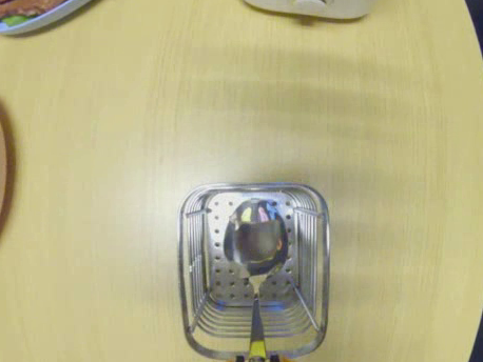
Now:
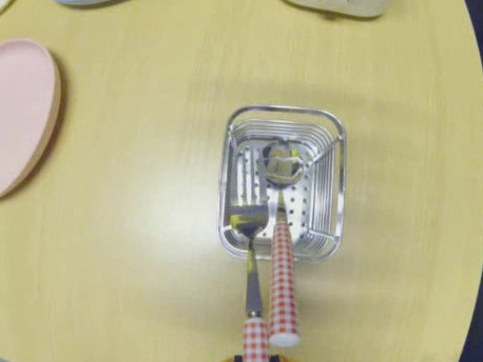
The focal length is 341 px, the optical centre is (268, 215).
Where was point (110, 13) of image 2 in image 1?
[49, 39]
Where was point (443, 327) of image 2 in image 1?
[445, 352]
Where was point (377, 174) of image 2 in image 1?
[369, 207]
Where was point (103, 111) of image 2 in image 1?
[57, 157]
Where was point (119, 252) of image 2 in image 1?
[101, 312]
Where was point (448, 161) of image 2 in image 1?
[449, 183]
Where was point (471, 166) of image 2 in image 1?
[475, 185]
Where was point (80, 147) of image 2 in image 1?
[40, 201]
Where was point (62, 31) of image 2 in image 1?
[0, 66]
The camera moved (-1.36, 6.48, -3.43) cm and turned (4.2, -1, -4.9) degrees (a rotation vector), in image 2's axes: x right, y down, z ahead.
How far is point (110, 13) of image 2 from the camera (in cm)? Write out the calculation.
Same point in image 1: (49, 39)
Lens distortion: too large to triangulate
Depth: about 30.3 cm
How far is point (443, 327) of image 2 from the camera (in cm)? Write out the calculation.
Same point in image 1: (445, 352)
Lens distortion: too large to triangulate
Depth: about 29.4 cm
